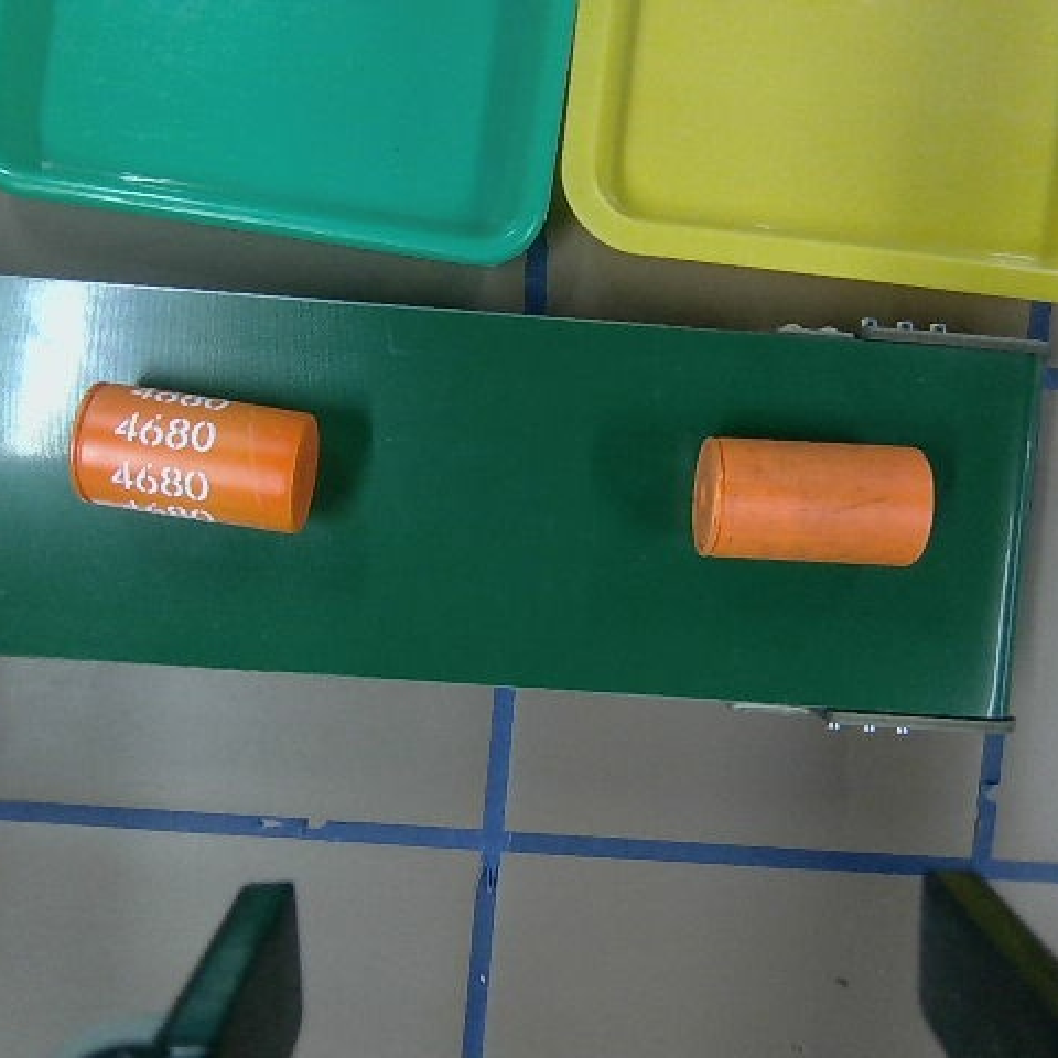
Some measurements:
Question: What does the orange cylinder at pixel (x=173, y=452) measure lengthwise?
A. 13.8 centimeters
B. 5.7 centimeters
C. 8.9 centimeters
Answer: C.

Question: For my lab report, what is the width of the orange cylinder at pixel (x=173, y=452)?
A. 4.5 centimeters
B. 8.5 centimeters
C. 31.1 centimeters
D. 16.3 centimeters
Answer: A.

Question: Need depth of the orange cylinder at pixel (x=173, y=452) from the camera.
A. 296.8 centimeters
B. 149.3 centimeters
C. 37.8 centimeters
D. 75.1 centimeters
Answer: C.

